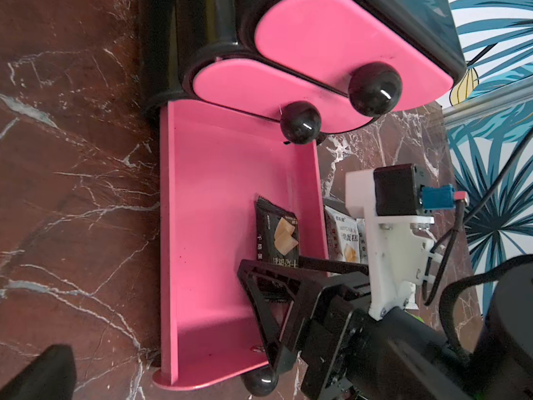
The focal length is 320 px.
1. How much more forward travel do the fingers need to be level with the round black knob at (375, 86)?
0.131 m.
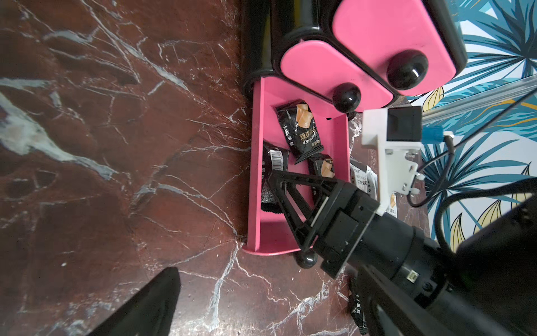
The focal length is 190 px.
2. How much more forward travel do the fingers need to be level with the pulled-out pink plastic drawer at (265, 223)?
0.114 m.
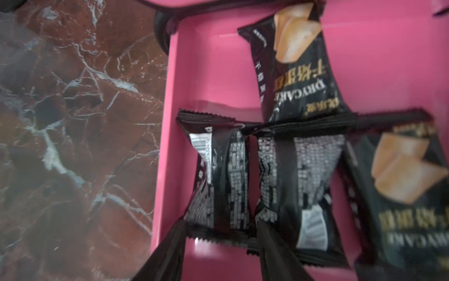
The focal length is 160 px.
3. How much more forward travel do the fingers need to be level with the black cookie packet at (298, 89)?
0.026 m.
